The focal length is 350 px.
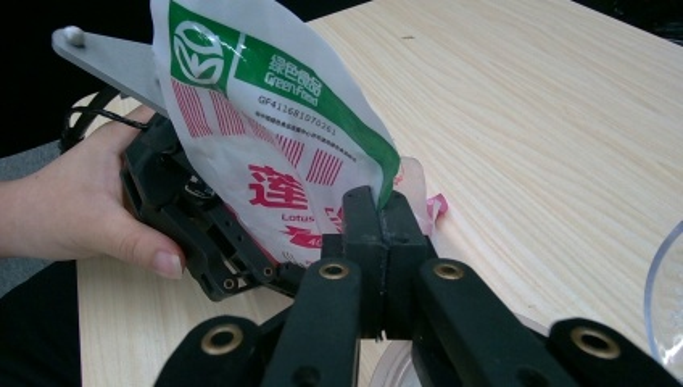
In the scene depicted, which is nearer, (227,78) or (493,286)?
(227,78)

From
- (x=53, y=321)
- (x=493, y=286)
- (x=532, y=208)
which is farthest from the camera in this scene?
(x=53, y=321)

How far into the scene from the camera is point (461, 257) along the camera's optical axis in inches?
9.30

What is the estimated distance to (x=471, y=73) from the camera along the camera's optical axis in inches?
14.14

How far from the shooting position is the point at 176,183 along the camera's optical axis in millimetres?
172

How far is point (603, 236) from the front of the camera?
23.8 cm

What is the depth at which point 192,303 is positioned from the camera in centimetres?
23.2

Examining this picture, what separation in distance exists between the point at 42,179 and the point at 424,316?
0.706 feet

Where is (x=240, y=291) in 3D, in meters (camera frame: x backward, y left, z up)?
(-0.183, 0.052, -0.051)

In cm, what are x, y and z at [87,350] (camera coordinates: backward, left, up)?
(-21.8, 15.9, -9.8)

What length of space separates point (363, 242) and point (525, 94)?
1.066 ft

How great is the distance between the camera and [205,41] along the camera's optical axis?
8.6 centimetres

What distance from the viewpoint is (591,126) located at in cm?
30.1

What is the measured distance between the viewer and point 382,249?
0.261 ft

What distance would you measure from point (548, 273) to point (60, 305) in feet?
1.318

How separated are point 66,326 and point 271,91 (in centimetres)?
33.5

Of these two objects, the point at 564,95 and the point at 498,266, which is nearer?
the point at 498,266
